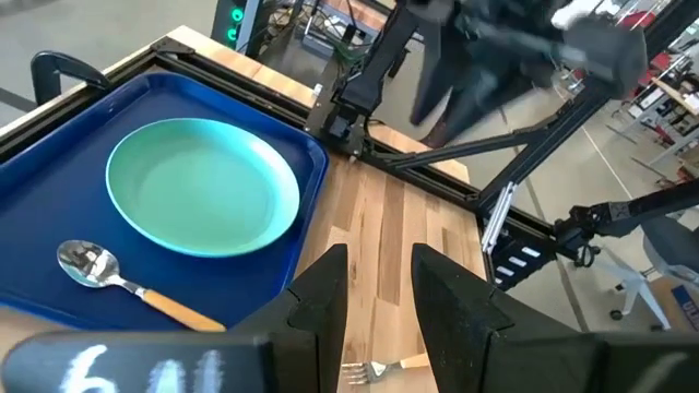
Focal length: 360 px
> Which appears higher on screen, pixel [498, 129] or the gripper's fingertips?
Pixel [498, 129]
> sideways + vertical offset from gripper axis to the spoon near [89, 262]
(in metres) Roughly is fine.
Left by 0.29 m, down by 0.14 m
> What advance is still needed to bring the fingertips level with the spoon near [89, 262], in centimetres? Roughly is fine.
23 cm
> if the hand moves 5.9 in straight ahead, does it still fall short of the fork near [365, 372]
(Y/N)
Y
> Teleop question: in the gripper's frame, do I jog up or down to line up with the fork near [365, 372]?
Down
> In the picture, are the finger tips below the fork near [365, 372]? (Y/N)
N
